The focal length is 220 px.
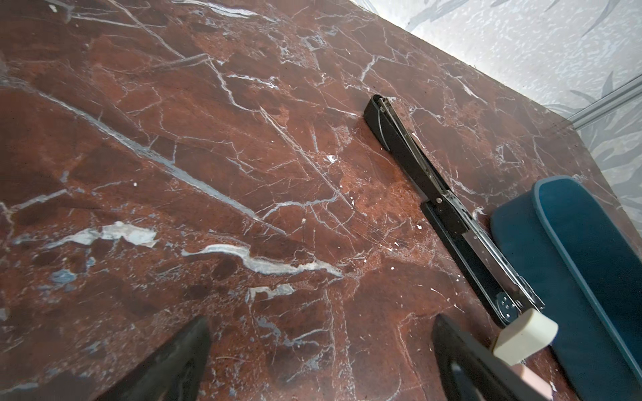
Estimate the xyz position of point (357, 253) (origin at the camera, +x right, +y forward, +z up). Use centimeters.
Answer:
(3.6, 21.5, -4.8)

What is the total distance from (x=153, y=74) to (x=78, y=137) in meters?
0.083

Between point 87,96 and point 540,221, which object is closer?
point 87,96

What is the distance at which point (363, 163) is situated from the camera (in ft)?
0.875

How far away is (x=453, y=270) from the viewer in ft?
0.824

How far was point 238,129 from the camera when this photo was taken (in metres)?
0.221

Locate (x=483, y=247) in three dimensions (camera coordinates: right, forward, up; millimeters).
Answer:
(173, 238, -47)

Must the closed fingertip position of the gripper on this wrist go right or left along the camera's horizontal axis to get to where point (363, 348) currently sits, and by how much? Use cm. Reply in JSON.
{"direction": "right", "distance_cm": 3.6}

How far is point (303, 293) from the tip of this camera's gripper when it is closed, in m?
0.091

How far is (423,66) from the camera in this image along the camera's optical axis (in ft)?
1.416

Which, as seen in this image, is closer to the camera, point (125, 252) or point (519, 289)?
point (125, 252)

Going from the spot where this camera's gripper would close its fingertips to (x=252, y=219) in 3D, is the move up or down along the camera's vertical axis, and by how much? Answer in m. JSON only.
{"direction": "up", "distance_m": 0.035}

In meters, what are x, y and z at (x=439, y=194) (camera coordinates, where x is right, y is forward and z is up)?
(0.135, 0.254, 0.004)

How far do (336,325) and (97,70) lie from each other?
285 mm

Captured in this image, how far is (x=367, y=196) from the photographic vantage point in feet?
0.814

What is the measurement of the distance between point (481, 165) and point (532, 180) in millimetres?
134

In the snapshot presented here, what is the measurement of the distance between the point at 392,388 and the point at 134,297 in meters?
0.196

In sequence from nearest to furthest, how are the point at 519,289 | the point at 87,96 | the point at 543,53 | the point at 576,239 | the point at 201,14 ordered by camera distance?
the point at 87,96
the point at 519,289
the point at 201,14
the point at 576,239
the point at 543,53

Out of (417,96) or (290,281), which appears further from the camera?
(417,96)

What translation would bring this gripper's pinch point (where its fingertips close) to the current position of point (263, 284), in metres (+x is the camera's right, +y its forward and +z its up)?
(-0.043, 0.080, -0.011)

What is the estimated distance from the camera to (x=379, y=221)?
0.790 feet

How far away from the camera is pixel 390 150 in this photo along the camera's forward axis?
285mm

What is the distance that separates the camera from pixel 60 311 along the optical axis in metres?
0.129

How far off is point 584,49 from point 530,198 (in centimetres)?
57.1

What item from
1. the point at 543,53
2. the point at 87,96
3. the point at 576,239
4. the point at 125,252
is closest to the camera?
the point at 125,252

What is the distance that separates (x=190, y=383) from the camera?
0.083 metres

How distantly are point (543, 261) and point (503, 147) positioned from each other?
0.831 ft
